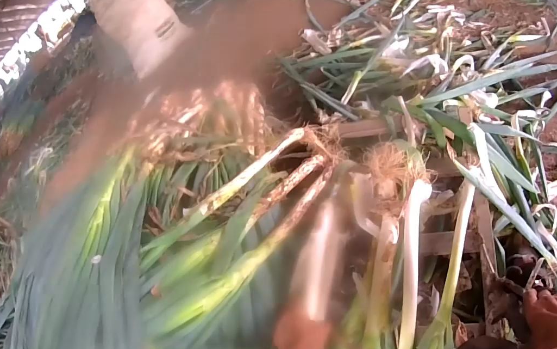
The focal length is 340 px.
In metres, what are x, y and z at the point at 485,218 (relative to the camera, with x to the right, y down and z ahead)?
(0.382, 0.075, 0.535)

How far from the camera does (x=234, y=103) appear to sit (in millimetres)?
911

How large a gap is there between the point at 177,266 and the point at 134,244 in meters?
0.08

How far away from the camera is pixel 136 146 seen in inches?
28.17

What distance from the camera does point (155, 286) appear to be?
1.598 ft

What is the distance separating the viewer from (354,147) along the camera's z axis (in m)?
0.98

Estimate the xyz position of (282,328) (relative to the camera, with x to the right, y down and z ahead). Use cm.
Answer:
(0.1, 23.6, 48.1)

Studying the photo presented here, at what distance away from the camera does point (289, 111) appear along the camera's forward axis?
132.3 cm

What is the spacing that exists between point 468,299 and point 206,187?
2.170 feet

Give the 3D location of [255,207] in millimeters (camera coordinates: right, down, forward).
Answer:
(-42, 59, 599)

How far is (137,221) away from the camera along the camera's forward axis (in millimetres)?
560

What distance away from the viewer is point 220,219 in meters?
0.59

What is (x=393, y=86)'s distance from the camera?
110.5cm

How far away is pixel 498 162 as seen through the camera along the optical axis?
0.62 metres

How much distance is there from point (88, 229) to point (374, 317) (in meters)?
0.52
